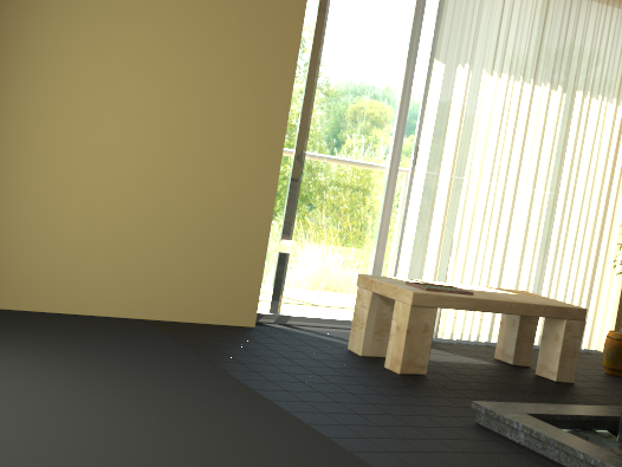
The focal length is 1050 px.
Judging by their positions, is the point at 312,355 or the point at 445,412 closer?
the point at 445,412

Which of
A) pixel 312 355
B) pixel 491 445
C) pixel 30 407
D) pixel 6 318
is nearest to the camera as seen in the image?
pixel 30 407

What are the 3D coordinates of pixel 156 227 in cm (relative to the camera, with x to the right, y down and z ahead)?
(-79, -3, 536)

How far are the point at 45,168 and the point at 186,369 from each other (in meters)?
1.34

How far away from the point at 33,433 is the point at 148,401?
2.11ft

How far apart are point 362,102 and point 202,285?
1.43m

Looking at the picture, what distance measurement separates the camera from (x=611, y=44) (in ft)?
21.5

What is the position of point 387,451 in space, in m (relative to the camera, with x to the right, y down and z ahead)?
(0.26, 0.74, 3.62)

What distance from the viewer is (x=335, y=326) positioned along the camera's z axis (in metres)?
6.13

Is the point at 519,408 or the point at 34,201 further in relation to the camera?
the point at 34,201

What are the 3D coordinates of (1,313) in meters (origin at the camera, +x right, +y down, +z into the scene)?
(-1.45, 0.38, 4.94)

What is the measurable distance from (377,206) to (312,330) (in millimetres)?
841

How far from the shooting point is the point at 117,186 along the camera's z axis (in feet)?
17.2

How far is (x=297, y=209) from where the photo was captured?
592 centimetres

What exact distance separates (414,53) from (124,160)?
191cm

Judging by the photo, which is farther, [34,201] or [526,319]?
[526,319]

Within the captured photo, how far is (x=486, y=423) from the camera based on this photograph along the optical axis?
4.22 m

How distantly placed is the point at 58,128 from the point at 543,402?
2.64 m

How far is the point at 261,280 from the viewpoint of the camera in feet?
18.6

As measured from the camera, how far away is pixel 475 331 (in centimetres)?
638

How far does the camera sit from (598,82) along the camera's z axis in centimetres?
654

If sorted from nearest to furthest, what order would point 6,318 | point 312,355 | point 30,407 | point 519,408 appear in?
point 30,407
point 519,408
point 6,318
point 312,355

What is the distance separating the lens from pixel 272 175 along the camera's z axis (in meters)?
5.62
